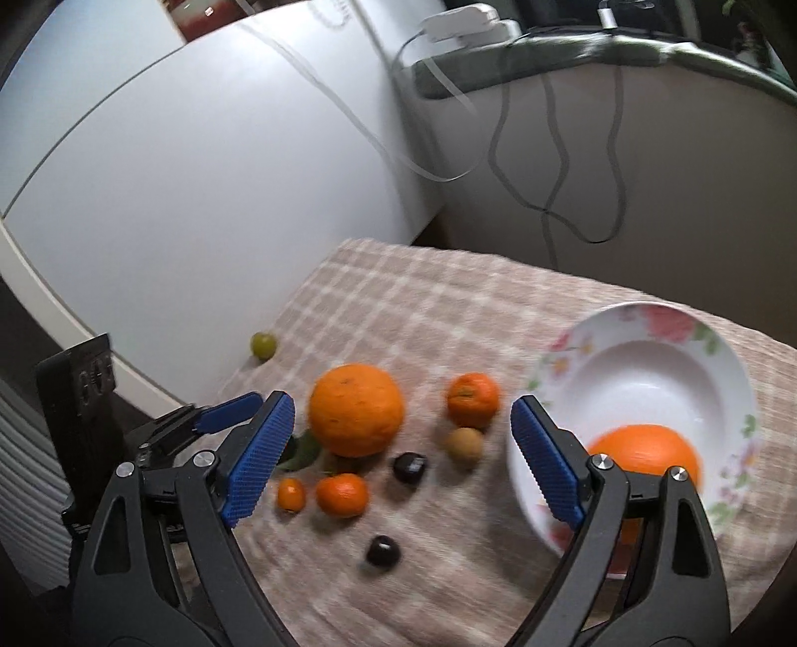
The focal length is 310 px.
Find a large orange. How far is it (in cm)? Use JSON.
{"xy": [355, 409], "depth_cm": 19.4}
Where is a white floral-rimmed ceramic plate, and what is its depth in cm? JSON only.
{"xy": [640, 362], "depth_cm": 16.5}
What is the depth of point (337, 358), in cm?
30.2
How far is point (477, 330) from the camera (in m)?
0.258
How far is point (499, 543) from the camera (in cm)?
14.5
